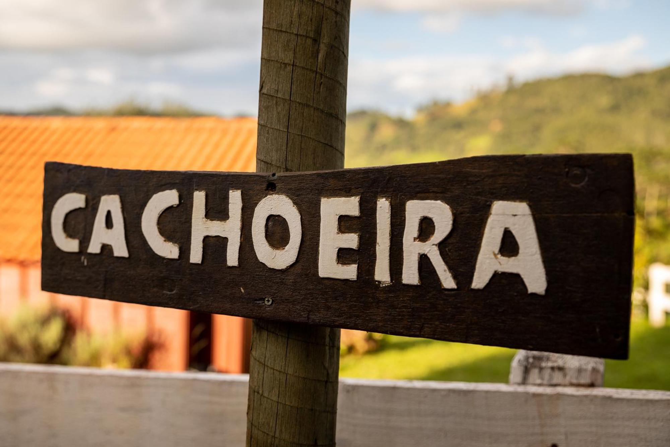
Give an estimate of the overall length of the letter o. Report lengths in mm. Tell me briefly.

Estimated 96 mm.

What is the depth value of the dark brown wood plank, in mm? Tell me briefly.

Somewhere near 987 mm.

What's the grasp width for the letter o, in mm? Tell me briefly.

64 mm

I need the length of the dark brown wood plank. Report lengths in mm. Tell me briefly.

694 mm.

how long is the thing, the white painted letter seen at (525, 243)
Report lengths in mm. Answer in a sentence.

I make the white painted letter seen at (525, 243) about 106 mm.

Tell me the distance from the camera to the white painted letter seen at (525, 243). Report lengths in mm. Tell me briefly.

908 mm from the camera.

